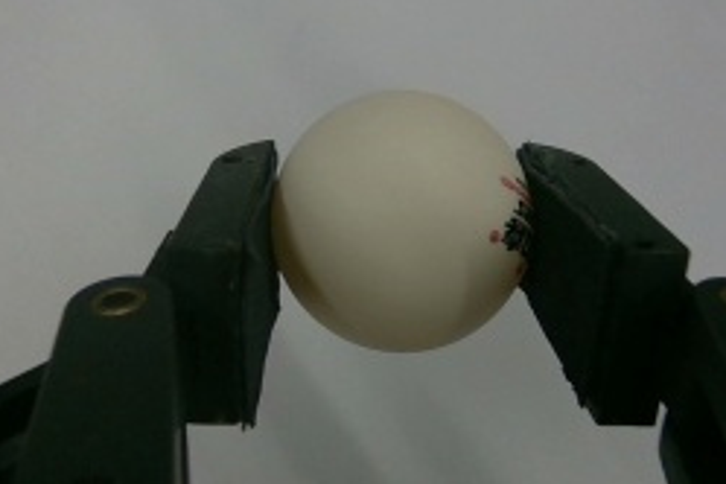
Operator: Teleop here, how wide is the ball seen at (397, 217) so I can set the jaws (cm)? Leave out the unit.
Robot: 3.5
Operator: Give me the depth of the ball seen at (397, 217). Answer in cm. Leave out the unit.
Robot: 8.2
